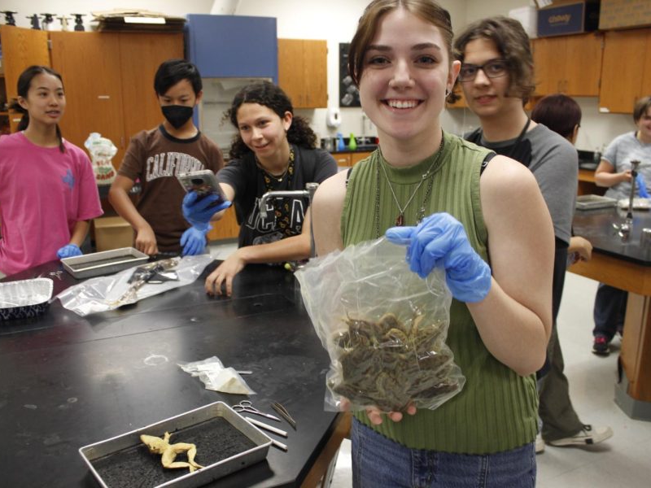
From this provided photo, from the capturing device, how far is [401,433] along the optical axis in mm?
979

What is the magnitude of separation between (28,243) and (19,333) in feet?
3.03

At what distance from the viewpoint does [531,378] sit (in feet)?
3.33

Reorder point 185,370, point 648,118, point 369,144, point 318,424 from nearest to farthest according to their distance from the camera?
1. point 318,424
2. point 185,370
3. point 648,118
4. point 369,144

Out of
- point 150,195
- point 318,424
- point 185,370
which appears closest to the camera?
point 318,424

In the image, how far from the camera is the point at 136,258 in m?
2.19

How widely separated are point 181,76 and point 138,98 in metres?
3.05

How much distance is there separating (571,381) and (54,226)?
272 centimetres

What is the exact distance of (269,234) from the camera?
2.12 meters

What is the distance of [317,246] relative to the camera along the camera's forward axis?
1.13 metres

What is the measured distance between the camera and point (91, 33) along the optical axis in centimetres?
503

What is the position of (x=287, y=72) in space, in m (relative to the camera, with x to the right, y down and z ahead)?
(-0.42, -1.89, 6.08)

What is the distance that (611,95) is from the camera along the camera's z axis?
5.25 metres

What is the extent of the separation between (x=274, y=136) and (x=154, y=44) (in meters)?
3.95

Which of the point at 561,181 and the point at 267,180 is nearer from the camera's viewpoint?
the point at 561,181

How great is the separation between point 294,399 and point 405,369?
38 cm

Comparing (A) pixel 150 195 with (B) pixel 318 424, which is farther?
(A) pixel 150 195

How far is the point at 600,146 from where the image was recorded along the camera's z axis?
5754 millimetres

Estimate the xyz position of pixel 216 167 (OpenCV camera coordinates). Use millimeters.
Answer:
(-540, -378, 2739)

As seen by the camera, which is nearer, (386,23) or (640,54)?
(386,23)

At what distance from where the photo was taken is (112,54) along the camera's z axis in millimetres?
5141

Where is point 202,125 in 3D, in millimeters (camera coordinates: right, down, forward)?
(-1305, -1253, 5829)

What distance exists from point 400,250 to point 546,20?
5.71 meters
